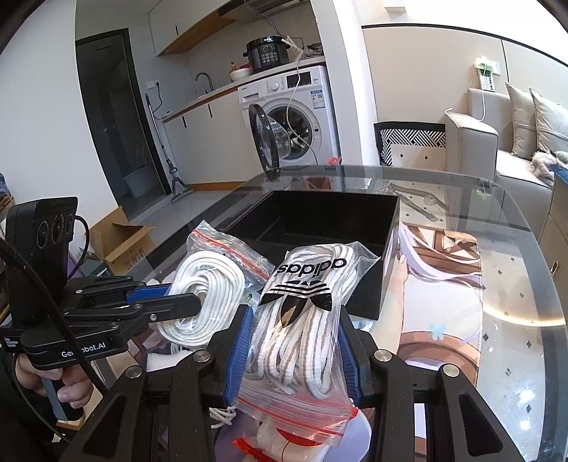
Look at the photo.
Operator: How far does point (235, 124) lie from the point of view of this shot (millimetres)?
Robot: roughly 1649 mm
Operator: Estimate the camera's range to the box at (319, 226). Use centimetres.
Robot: roughly 32.2 cm
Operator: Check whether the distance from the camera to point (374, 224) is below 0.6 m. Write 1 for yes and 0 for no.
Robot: 1
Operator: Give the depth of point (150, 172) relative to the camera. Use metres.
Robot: roughly 2.690 m
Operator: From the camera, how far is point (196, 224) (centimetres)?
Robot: roughly 50.4 cm
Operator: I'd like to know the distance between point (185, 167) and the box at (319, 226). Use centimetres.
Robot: roughly 232.7 cm
